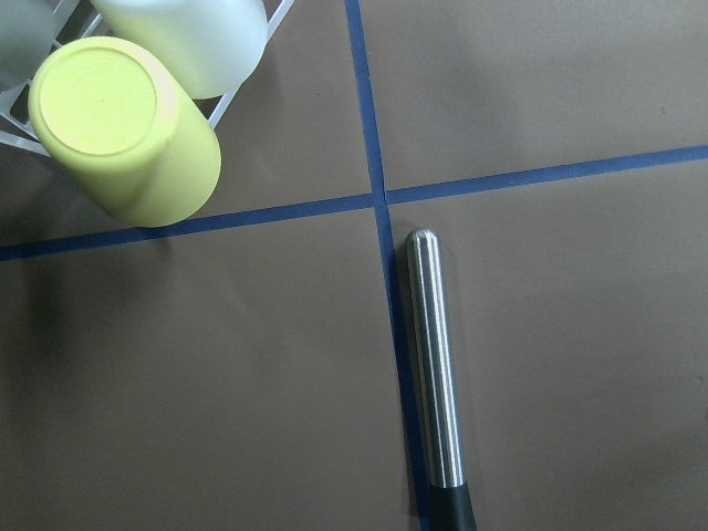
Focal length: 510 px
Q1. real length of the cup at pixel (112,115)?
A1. 95 millimetres.

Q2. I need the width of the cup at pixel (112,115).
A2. 58 millimetres.

